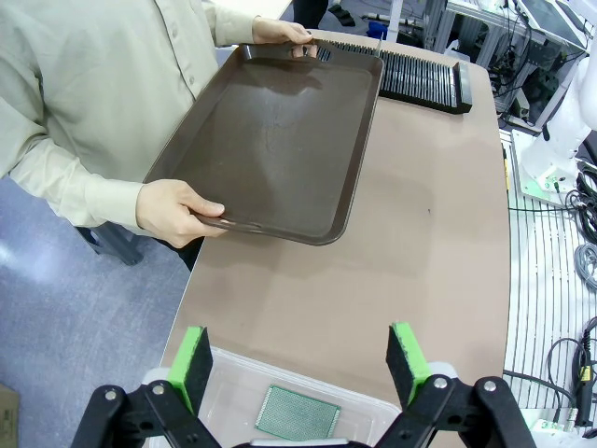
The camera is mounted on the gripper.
Depth of the point at 319,231 from the viewer (centimetres)?
41.7 cm
Camera distance of the point at 266,243 (centimetres)?
61.2 cm
Can you estimate how far the point at 201,168 is from the point at 439,141 (centimetres)?
53.2 cm
how far is the point at 266,243 from the point at 319,231 in real life
Answer in centimetres.
21.3 cm
Quick one: depth of the point at 319,75 (centimetres)?
56.6 cm
Give the depth of the point at 439,141 relative to the camera. Answer in centimetres.
71.2 cm
Range to the point at 201,168 (centimetres)?
48.8 cm
Work out how far the point at 259,183 is from the point at 294,331. Answer in centimetres.
25.1 cm
